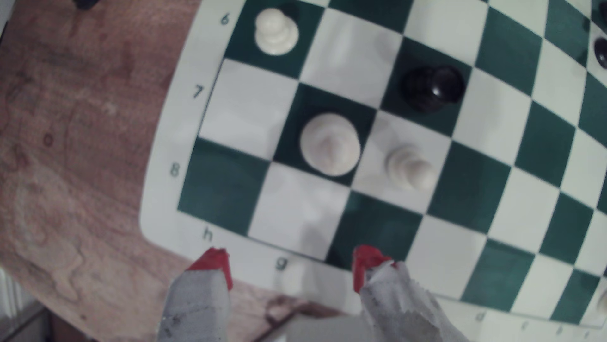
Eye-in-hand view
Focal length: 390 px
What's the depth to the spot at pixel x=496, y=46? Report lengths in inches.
roughly 6 in
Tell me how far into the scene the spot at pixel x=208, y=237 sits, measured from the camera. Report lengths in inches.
roughly 7 in
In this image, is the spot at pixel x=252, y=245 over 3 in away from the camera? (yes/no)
yes
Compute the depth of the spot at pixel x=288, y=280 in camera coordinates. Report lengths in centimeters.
roughly 18 cm
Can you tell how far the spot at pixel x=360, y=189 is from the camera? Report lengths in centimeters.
roughly 17 cm
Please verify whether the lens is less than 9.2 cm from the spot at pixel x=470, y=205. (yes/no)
no
